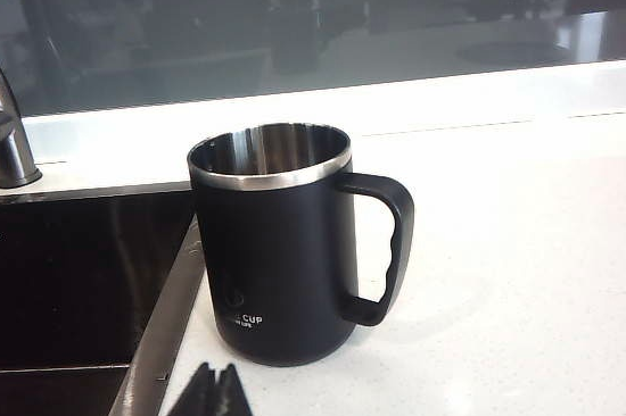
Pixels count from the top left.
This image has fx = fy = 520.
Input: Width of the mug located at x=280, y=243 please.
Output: 4.1in
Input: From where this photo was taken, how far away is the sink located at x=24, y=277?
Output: 20.9in
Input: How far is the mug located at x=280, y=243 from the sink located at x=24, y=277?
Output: 15.5in
